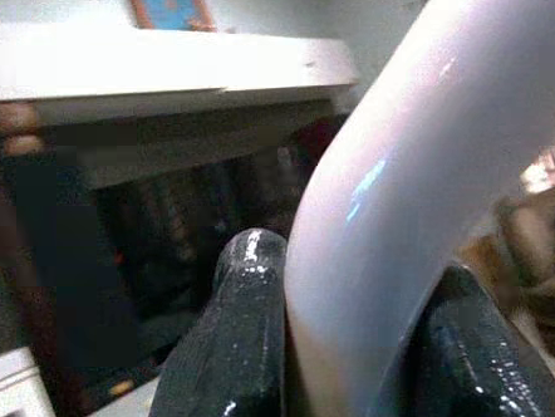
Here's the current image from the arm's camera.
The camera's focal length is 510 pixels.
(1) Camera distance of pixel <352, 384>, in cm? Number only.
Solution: 6.7
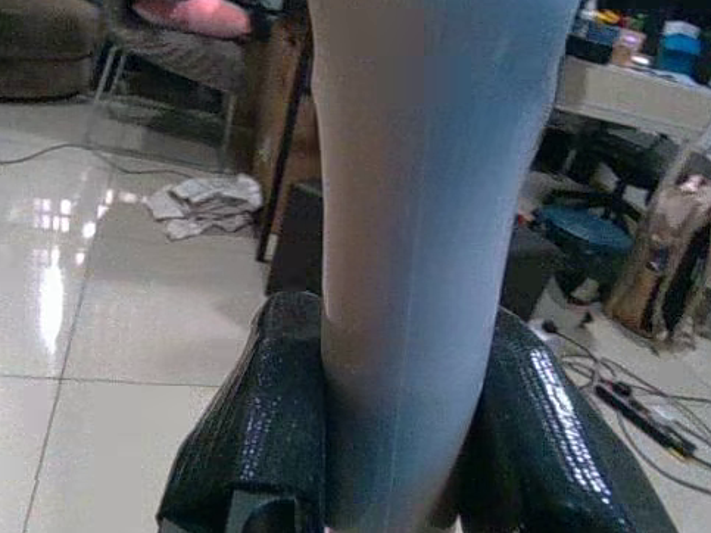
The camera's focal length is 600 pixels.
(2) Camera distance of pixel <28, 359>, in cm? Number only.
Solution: 99.7
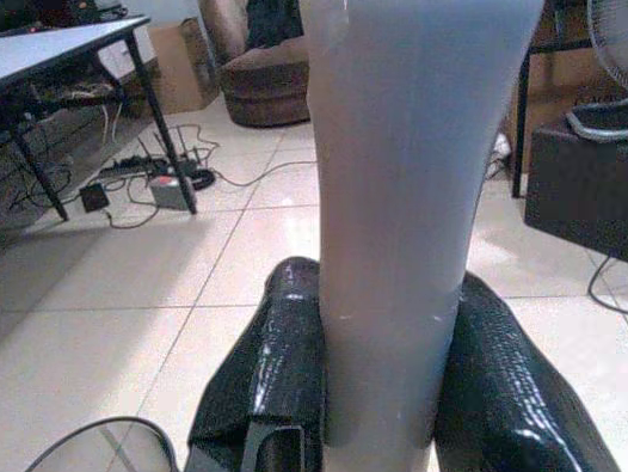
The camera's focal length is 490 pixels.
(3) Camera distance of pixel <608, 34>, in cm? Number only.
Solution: 99.1
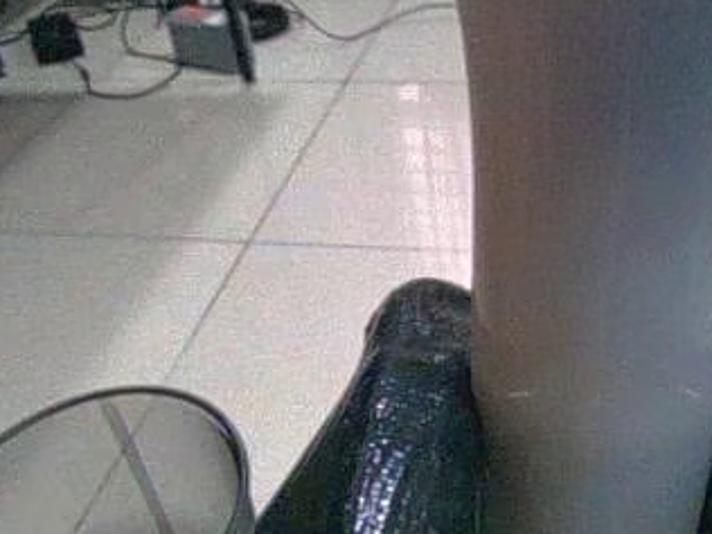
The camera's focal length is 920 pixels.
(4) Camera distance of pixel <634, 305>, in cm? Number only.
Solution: 5.9
